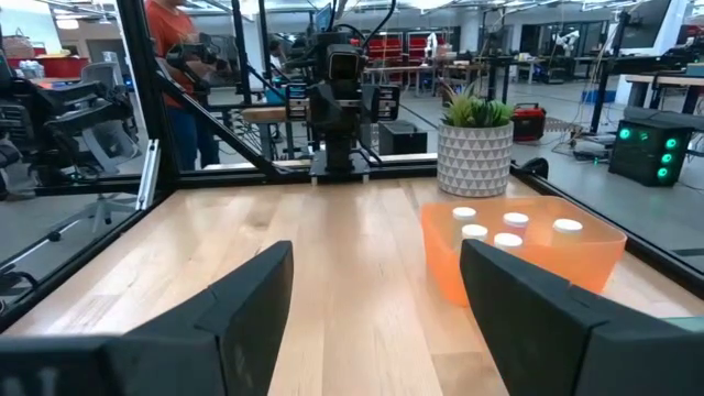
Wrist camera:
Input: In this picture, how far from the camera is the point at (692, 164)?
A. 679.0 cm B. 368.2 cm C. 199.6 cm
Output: B. 368.2 cm
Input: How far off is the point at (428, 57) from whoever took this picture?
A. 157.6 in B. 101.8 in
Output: A. 157.6 in
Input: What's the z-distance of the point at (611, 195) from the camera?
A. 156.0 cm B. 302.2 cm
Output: B. 302.2 cm
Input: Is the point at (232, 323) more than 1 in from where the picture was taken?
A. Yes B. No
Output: A. Yes
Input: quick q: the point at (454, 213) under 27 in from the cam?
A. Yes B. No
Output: A. Yes
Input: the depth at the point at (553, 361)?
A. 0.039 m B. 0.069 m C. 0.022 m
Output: B. 0.069 m
